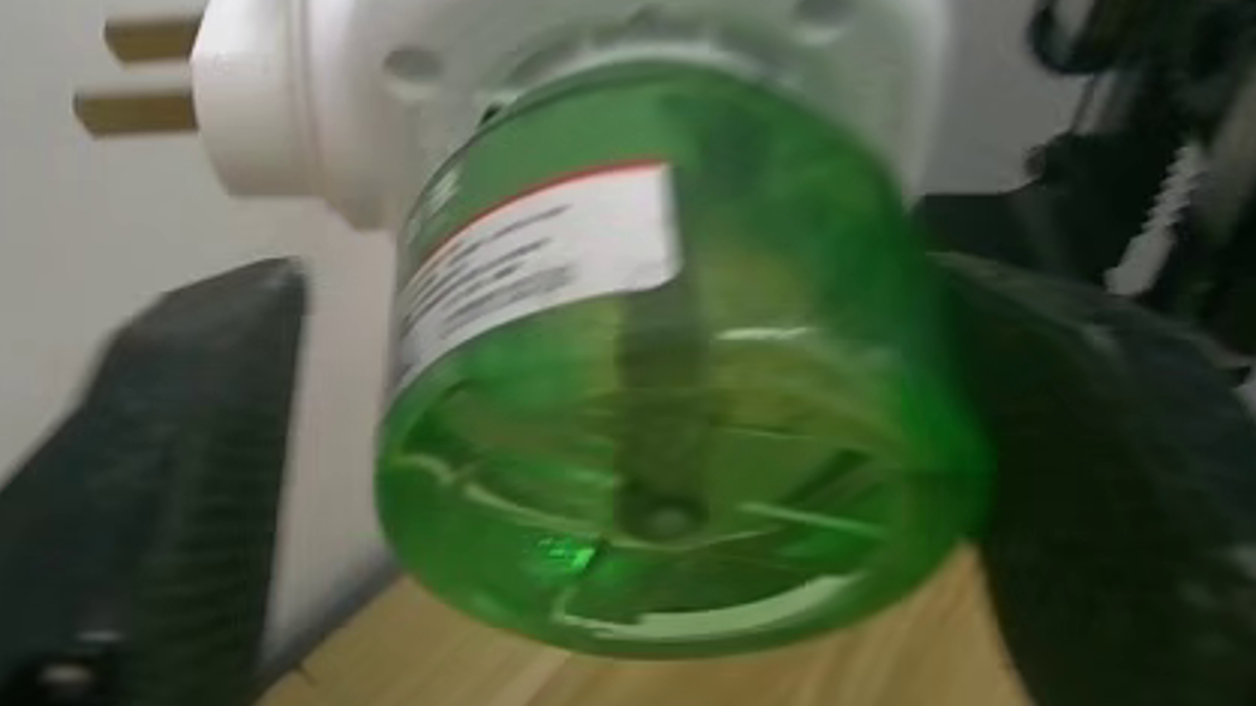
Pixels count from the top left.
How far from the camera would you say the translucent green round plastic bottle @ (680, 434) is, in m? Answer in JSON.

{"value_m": 0.077}

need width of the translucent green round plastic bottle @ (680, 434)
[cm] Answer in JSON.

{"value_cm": 3.7}

